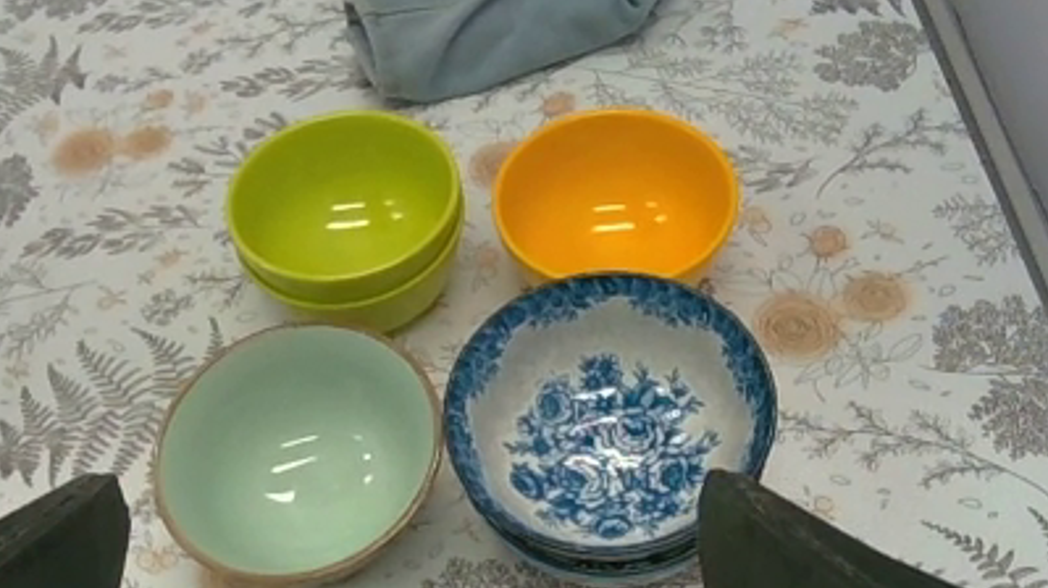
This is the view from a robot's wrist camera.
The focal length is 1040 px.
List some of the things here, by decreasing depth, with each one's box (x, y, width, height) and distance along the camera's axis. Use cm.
1. lime green bowl: [229, 110, 233, 194]; 52.2 cm
2. orange bowl: [494, 108, 247, 173]; 50.3 cm
3. lime green bowl: [250, 218, 215, 115]; 48.1 cm
4. pale green bowl: [152, 326, 289, 259]; 46.4 cm
5. blue floral bowl: [444, 273, 333, 291]; 42.3 cm
6. blue floral bowl: [499, 536, 197, 52]; 36.2 cm

